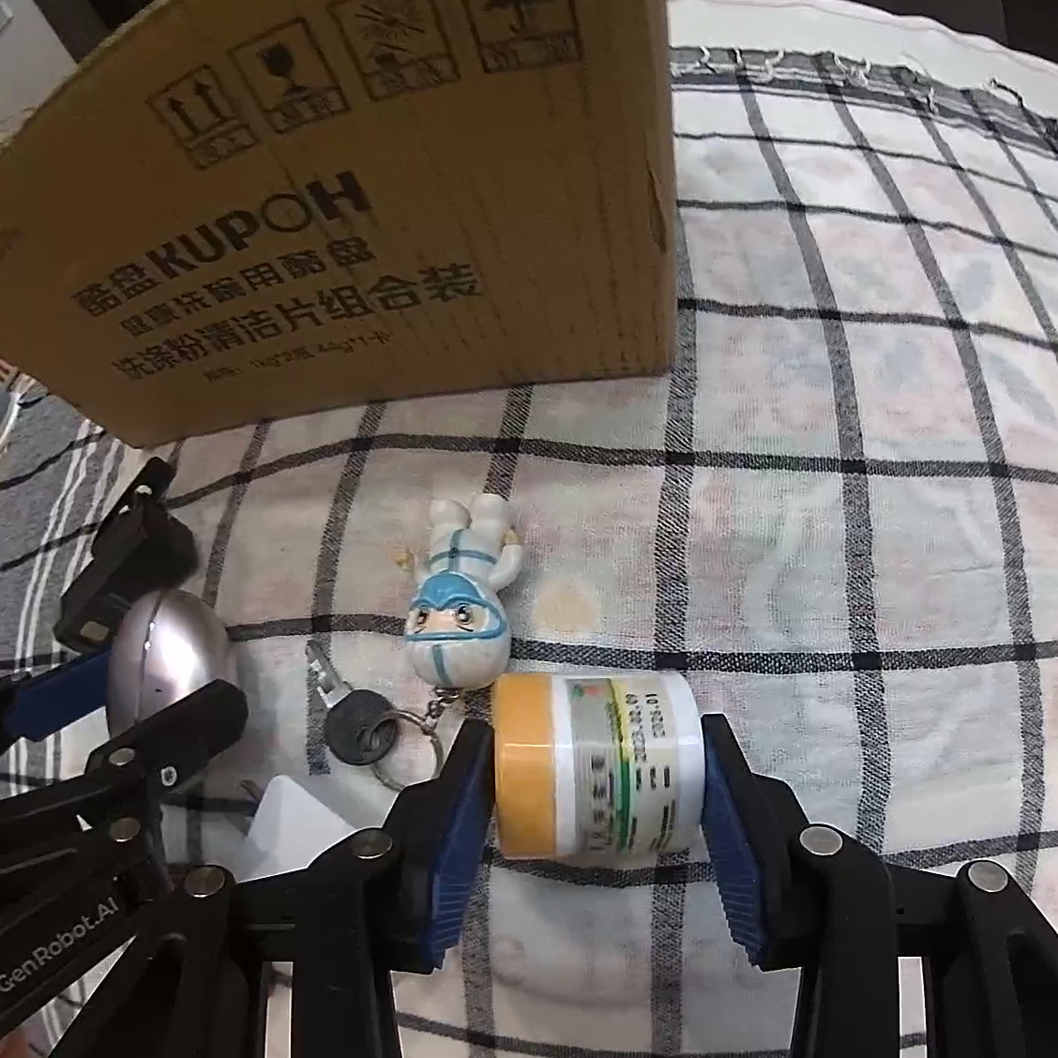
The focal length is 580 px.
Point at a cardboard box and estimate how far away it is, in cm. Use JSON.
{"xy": [350, 169], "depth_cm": 8.6}
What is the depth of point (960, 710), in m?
0.133
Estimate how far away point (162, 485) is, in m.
0.189
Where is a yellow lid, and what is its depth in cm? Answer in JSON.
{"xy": [522, 698], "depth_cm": 10.9}
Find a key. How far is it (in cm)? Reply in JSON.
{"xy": [360, 732], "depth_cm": 14.9}
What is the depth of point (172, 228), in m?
0.089
